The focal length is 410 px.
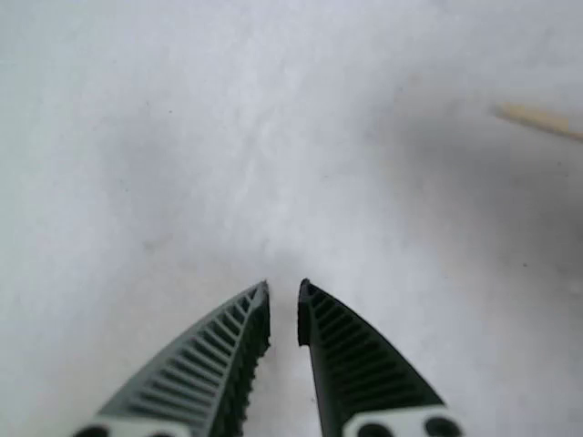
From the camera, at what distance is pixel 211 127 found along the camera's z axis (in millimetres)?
179

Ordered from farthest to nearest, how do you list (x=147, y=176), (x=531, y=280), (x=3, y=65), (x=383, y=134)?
(x=3, y=65) → (x=147, y=176) → (x=383, y=134) → (x=531, y=280)

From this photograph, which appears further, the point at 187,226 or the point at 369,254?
the point at 187,226

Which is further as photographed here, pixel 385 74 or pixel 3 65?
pixel 3 65

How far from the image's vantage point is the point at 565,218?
13.7 centimetres

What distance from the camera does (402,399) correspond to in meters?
0.08

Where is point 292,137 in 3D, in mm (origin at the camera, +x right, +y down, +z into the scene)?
(1, -33, 169)

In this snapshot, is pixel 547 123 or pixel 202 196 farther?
pixel 202 196

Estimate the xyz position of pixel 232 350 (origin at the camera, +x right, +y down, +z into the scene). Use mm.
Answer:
(-14, 32, 100)

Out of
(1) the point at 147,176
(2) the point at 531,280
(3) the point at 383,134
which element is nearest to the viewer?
(2) the point at 531,280

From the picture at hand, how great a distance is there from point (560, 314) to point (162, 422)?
0.12 metres

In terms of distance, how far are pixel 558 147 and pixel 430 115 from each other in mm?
45

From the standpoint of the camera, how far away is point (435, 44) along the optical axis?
16.3 cm

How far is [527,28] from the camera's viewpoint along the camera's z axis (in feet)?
0.51

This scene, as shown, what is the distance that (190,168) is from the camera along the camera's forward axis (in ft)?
0.58

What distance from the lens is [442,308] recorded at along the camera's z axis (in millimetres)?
140

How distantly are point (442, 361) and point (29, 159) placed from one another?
0.663 feet

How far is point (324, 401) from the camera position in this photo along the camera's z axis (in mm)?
89

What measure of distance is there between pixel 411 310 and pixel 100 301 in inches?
4.90

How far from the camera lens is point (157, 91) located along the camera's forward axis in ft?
0.63

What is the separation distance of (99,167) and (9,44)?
10.4 cm

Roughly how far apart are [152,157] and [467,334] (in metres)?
0.14

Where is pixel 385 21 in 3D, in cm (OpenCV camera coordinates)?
(3.9, -8.1, 17.1)
